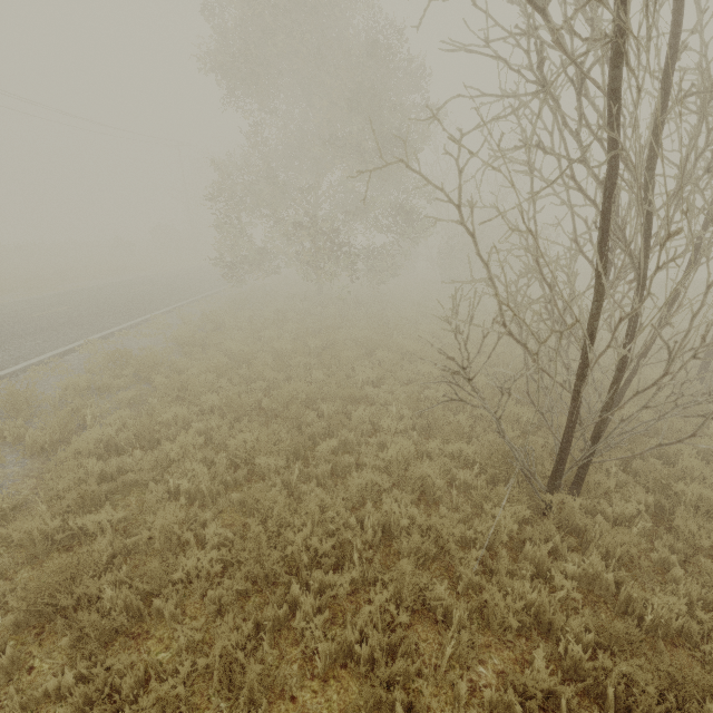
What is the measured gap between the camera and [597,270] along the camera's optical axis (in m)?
3.57

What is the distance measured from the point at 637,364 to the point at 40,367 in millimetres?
13453

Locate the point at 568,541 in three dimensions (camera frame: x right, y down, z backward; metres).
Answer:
(2.81, 2.45, -4.71)

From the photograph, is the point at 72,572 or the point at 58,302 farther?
the point at 58,302

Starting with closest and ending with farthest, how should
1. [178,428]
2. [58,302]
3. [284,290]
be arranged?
[178,428] → [58,302] → [284,290]

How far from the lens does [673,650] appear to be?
3.72 metres

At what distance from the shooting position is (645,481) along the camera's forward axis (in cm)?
571

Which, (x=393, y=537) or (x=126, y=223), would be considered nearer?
(x=393, y=537)

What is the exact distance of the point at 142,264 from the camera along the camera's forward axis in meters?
29.3

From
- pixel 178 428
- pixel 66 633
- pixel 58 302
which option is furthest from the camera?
pixel 58 302

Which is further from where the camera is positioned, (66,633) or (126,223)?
(126,223)

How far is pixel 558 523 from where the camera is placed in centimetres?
525

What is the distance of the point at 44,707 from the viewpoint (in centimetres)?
310

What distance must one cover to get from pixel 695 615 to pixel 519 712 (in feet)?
8.22

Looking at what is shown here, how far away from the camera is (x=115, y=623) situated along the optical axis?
3.57m

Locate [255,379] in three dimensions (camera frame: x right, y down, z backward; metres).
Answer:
(-2.58, 0.58, -9.12)

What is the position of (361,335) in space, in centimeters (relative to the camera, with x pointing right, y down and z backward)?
(18, -73, -1263)

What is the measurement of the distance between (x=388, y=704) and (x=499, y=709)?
3.30ft

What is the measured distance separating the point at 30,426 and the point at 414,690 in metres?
7.94

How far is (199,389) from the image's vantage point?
8023 mm
